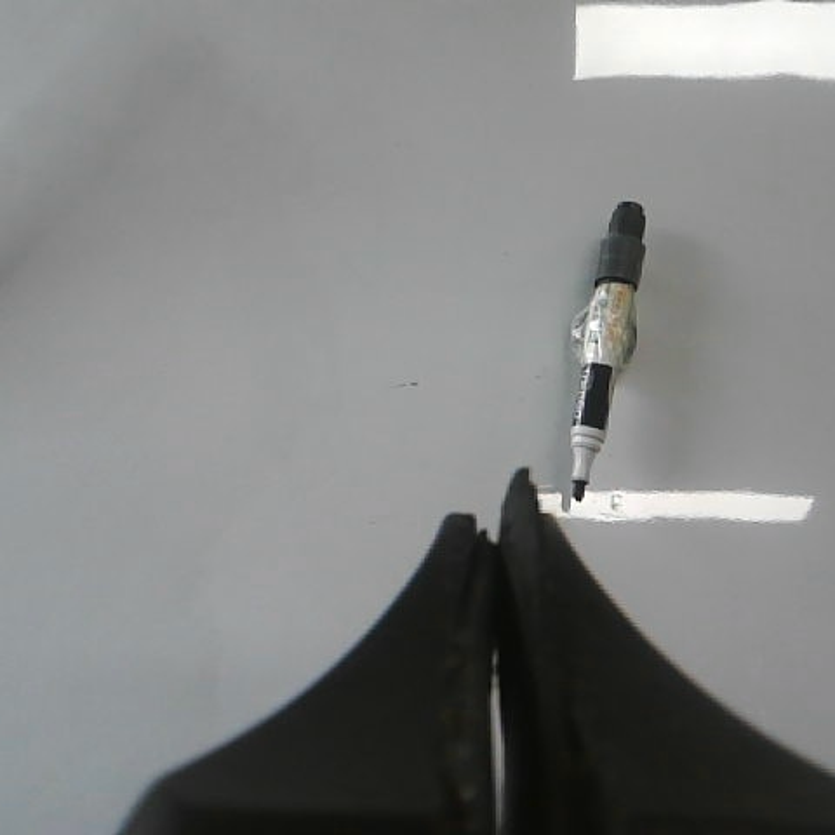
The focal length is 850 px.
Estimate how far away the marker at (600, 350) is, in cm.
37.5
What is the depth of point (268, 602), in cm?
36.2
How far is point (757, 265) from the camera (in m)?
0.406
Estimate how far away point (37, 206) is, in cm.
39.8
